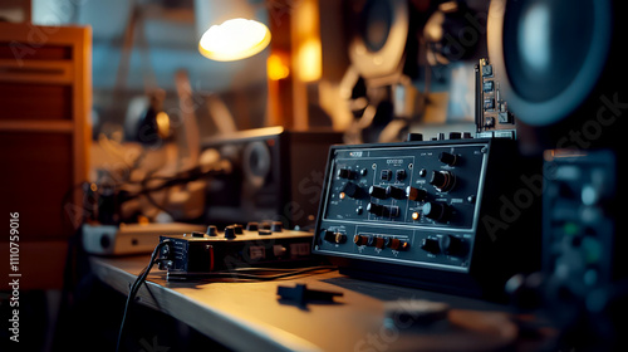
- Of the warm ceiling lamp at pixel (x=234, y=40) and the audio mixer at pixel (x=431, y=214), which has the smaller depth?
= audio mixer
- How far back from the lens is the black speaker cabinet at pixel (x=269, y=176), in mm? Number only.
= 2078
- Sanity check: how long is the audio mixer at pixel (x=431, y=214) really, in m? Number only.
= 0.335
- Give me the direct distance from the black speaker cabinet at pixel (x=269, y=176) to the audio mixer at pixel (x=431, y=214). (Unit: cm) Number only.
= 71.9
